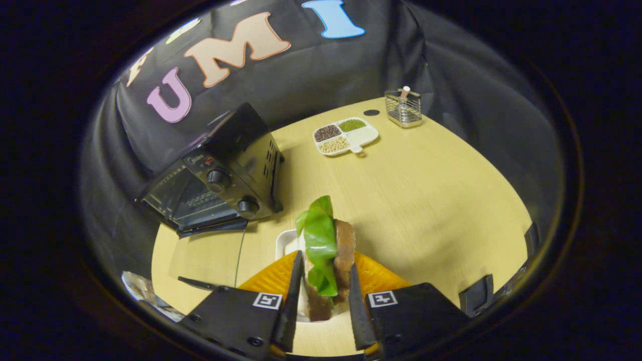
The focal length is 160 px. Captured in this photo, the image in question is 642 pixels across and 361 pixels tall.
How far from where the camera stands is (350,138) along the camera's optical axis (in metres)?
0.375

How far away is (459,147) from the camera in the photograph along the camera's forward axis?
26.7 cm

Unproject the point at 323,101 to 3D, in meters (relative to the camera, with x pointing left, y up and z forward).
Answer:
(0.006, 0.378, 0.549)

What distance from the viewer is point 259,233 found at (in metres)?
0.274

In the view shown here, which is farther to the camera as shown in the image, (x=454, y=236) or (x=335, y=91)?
(x=335, y=91)

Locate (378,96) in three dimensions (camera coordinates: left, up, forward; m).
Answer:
(-0.216, 0.418, 0.537)

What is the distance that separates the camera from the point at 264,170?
0.293m

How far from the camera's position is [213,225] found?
0.289m

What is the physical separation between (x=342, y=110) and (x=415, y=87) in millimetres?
363

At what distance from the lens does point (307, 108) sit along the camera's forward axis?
570 mm

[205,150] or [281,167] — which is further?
[281,167]

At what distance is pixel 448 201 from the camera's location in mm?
209

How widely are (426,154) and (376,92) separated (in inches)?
16.75

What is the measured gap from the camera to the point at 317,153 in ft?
1.263

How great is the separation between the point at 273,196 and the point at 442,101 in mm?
784

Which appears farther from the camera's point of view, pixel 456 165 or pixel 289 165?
pixel 289 165

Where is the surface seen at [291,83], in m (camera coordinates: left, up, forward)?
(0.123, 0.429, 0.476)

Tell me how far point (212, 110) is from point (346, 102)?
554 millimetres

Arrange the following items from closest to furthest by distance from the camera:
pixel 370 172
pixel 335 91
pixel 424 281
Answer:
pixel 424 281 → pixel 370 172 → pixel 335 91

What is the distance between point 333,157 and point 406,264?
0.911 feet

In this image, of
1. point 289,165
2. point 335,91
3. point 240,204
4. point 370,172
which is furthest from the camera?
point 335,91

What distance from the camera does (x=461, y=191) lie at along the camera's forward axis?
21.0cm

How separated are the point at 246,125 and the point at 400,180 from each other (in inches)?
11.95
